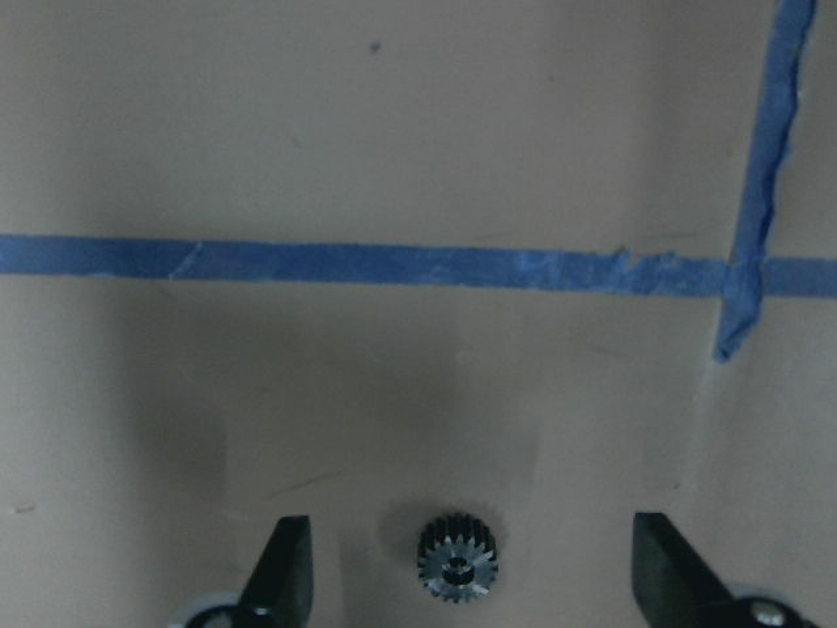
(1) How far does the arm still need to advance before the fingertips are even with the bearing gear near <458, 561>?
Solution: About 0.7 centimeters along the axis.
(2) how much to move the arm left or right and up or down so it lines up with the bearing gear near <458, 561>
Solution: Jog 0.2 centimeters left and 1.1 centimeters down.
